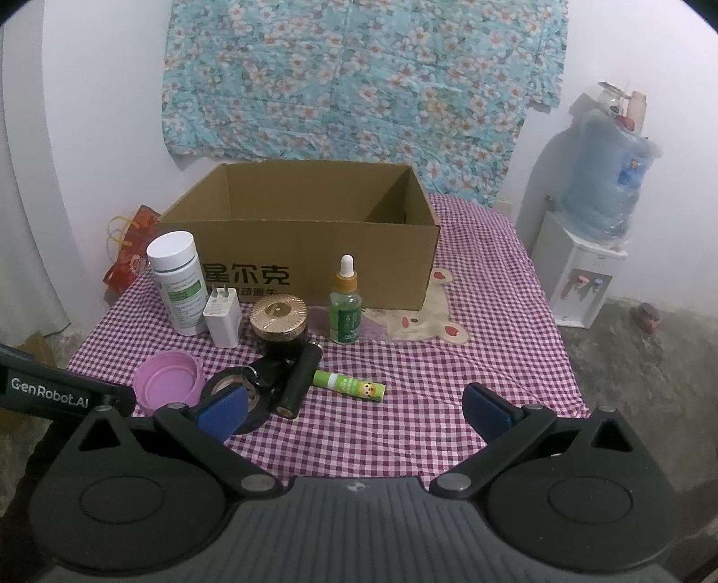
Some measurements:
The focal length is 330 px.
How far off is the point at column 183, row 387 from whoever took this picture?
27.6 centimeters
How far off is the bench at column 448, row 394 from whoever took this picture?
29.2 centimeters
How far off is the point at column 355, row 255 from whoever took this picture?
33.0 centimeters
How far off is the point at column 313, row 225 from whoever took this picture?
30.9 centimeters
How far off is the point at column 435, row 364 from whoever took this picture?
32.0 centimeters
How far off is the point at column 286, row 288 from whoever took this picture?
36.0 centimeters
